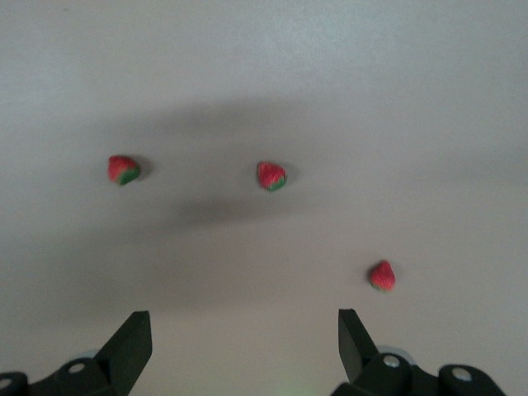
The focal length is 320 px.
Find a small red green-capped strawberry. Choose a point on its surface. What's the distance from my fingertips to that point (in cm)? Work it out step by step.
Where the fingertips would meet: pixel (245, 315), depth ≈ 16.4 cm
Small red green-capped strawberry: pixel (124, 169), depth ≈ 36.4 cm
Ahead = object depth - fingertip depth = 36.4 - 16.4 = 20.0 cm
Right of the fingertips ≈ -15.2 cm
Down from the fingertips ≈ -9.4 cm
Total distance = sqrt(ahead^2 + right^2 + down^2) = sqrt(20.0^2 + (-15.2)^2 + (-9.4)^2) = 26.8 cm
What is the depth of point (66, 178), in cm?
39.2
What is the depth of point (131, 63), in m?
0.341
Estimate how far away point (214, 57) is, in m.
0.337
